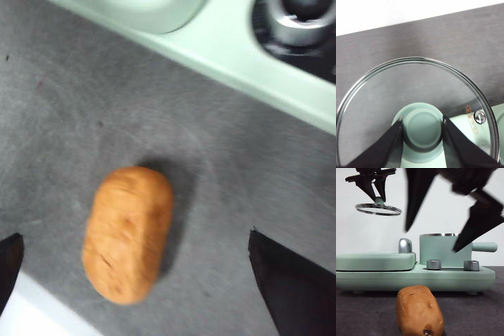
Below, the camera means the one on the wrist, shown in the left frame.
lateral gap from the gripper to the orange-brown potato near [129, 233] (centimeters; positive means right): -0.5
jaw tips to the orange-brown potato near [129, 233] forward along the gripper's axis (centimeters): 6.0
